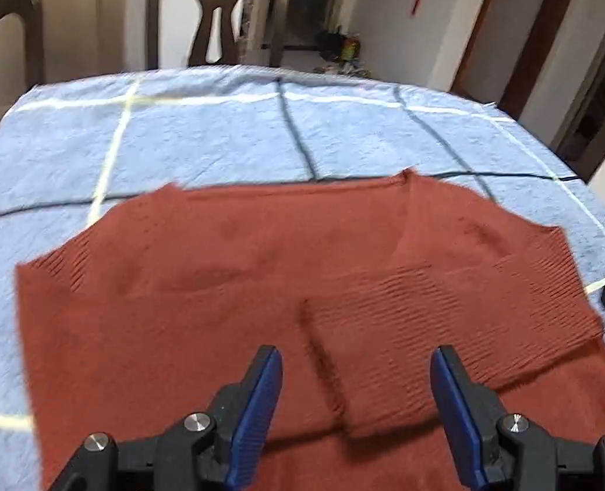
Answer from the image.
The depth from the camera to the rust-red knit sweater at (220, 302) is 180 mm.
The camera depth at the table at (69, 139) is 274 mm.
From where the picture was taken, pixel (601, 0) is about 1424 mm away.
